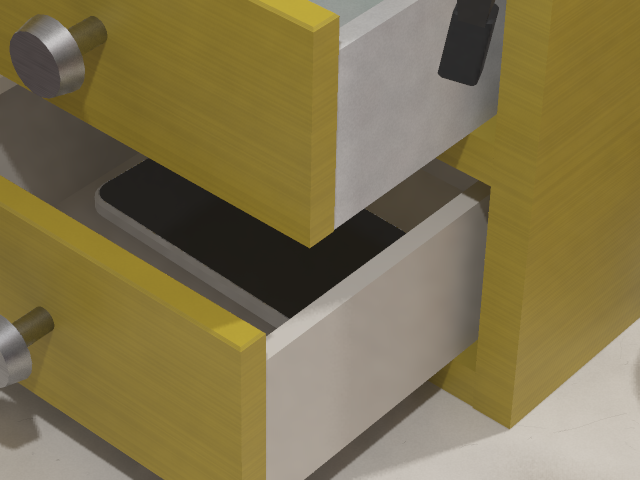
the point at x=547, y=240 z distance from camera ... 755 millimeters
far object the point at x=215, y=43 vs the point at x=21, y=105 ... the point at x=21, y=105
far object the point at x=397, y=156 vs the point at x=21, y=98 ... the point at x=21, y=98
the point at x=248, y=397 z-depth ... 695 millimeters
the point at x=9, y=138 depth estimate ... 828 millimeters
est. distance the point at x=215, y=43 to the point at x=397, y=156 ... 78 millimeters
